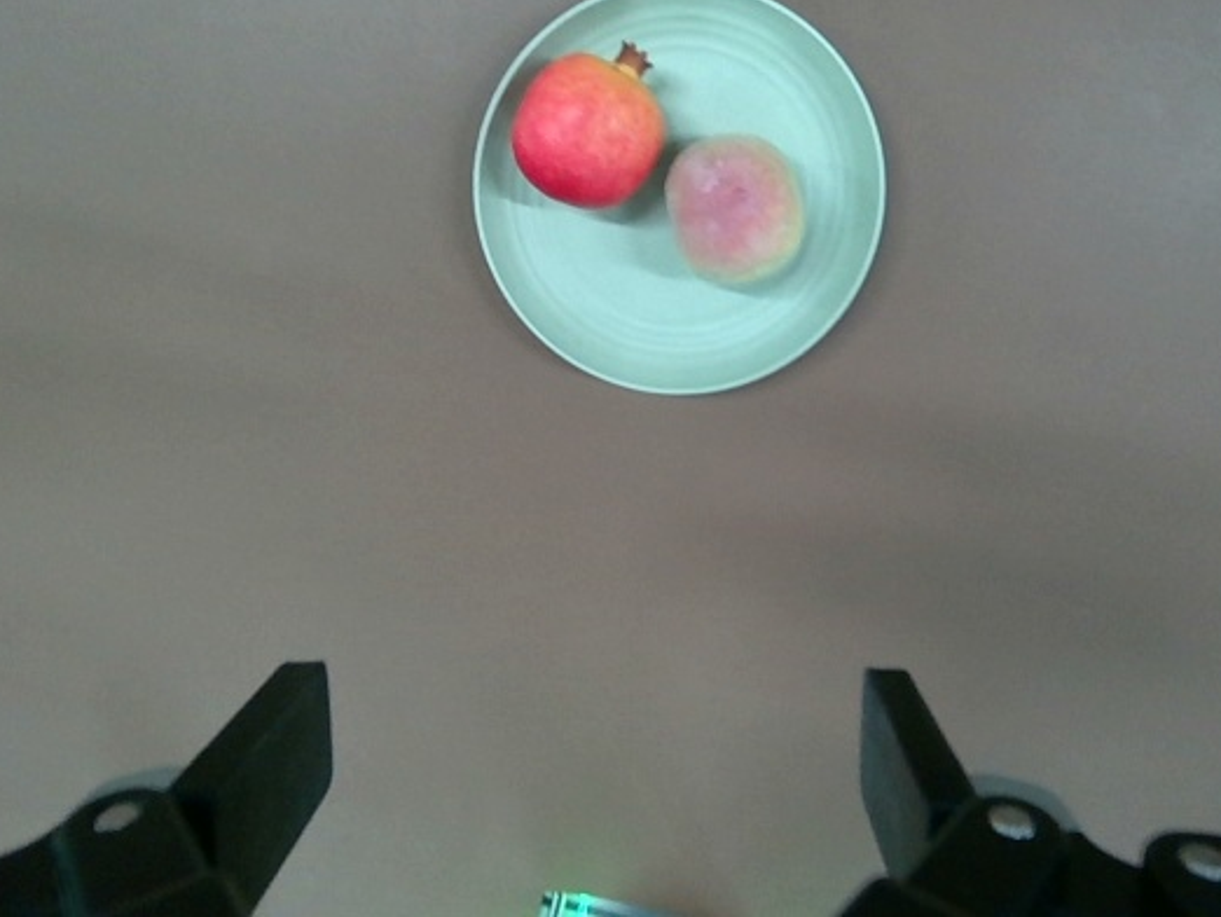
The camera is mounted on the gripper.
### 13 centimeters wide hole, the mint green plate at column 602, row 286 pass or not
Nope

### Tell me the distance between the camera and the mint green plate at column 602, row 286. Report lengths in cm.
52.7

